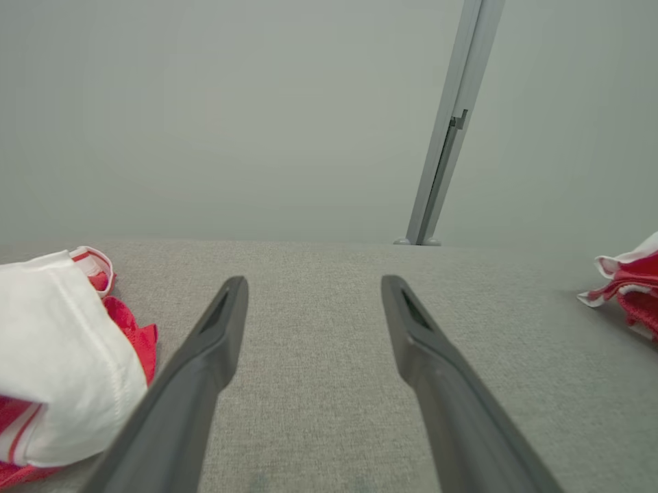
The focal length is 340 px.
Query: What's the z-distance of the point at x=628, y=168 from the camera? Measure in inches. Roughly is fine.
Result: 28 inches.
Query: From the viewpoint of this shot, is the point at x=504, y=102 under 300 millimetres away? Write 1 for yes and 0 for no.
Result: 0
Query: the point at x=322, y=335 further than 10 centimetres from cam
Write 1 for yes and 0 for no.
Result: 1
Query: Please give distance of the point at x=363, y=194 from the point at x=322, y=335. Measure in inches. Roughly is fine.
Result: 17 inches.
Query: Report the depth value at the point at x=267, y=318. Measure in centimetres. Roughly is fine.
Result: 25 centimetres.
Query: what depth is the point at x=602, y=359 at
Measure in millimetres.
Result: 245 millimetres.
